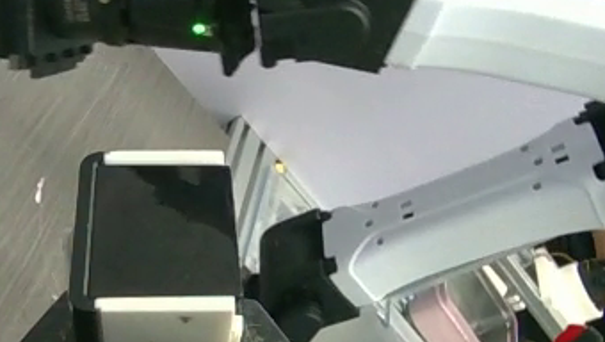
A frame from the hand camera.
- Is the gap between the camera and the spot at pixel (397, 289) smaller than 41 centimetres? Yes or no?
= No.
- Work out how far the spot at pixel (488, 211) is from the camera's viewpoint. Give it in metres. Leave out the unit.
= 0.543
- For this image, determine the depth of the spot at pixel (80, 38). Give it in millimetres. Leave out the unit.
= 422
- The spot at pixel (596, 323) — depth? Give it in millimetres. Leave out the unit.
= 1545
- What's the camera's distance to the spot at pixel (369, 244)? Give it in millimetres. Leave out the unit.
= 569
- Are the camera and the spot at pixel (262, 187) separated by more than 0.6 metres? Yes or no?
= Yes.
